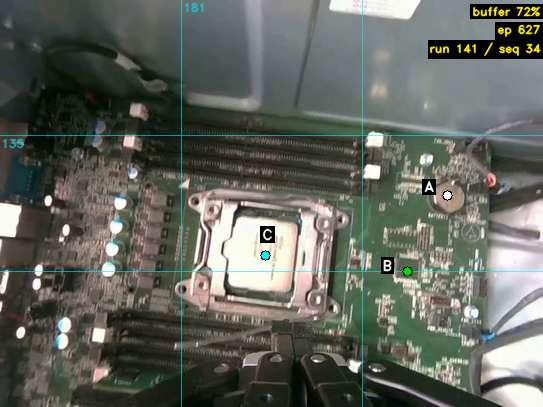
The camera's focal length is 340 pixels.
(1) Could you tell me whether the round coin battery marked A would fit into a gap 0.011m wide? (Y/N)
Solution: N
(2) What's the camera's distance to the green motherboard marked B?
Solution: 0.215m
